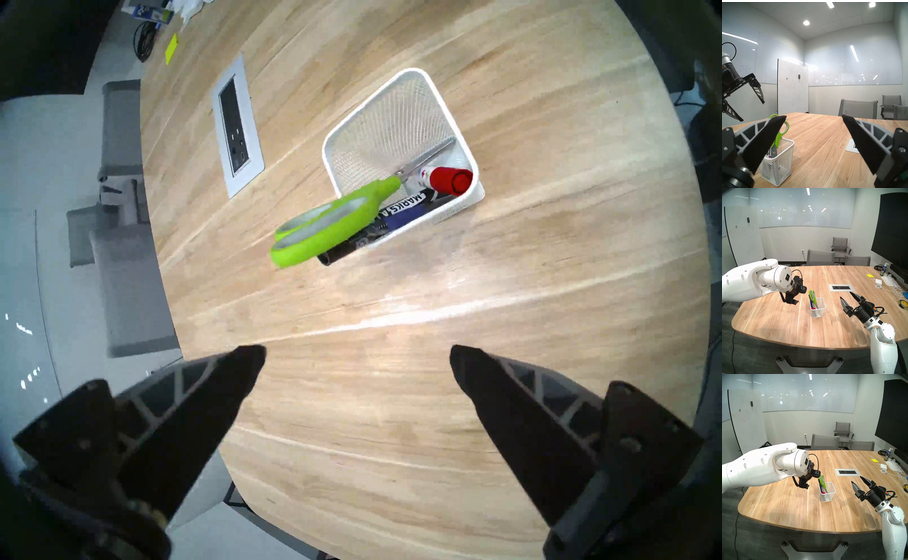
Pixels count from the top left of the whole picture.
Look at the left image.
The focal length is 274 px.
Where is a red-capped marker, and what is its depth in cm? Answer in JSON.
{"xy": [445, 179], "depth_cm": 17.3}
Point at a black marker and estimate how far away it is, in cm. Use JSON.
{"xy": [390, 219], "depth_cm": 19.2}
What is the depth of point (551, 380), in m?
0.073
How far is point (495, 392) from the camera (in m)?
0.084
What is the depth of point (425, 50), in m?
0.257
